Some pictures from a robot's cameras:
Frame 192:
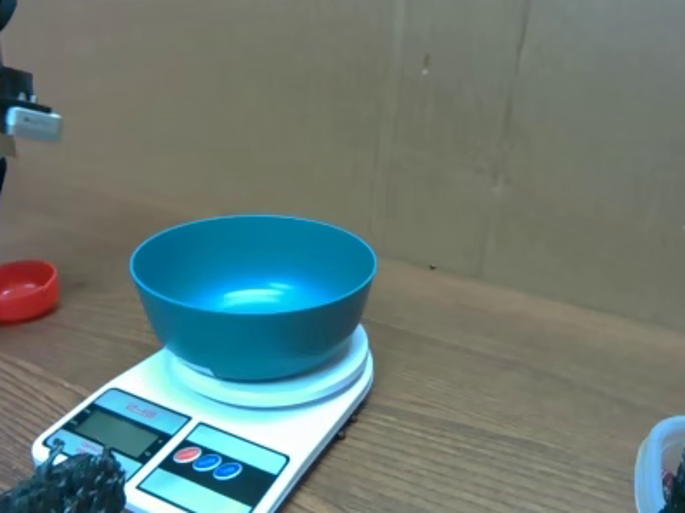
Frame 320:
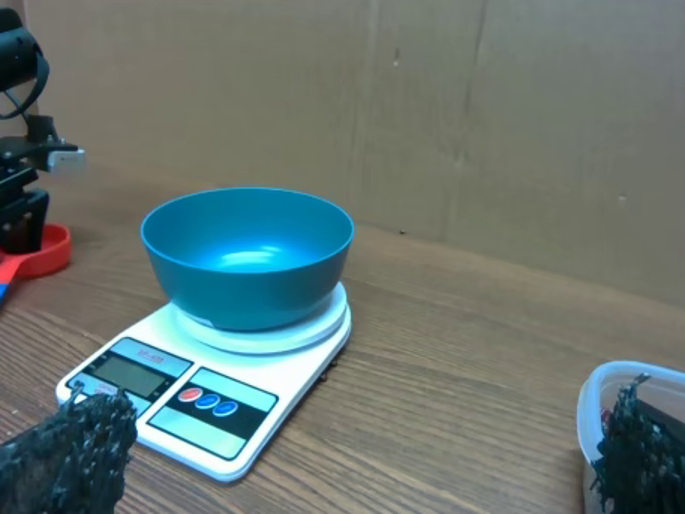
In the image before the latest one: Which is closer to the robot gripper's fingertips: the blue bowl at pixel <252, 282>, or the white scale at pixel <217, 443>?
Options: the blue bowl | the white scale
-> the white scale
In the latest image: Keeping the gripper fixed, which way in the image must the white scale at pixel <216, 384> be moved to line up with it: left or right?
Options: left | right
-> right
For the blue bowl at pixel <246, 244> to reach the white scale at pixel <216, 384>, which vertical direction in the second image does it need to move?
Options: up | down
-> down
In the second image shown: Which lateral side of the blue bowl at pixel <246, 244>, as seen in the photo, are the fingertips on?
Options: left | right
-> right
